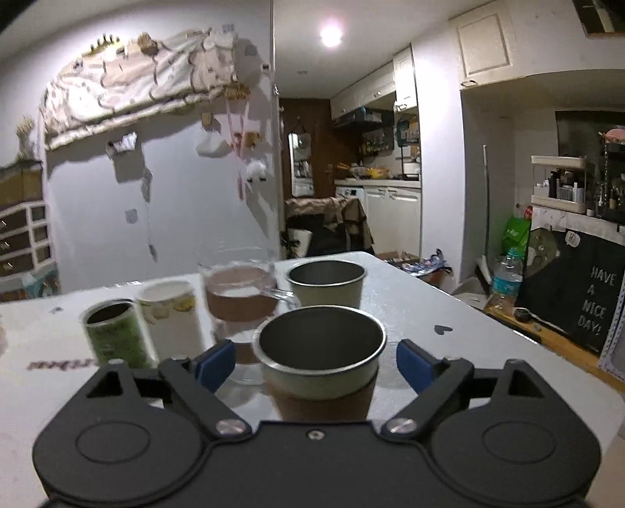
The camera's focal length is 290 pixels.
closest to lens, the surface at (306, 313) or the surface at (238, 165) = surface at (306, 313)
closest to lens, the surface at (97, 236) or the surface at (388, 234) = surface at (97, 236)
range to the surface at (527, 108) (inches) = 47.9
spatial distance the surface at (388, 234) to the surface at (167, 222) (inches) = 68.7
the surface at (269, 148) camera distance (inches) = 45.4
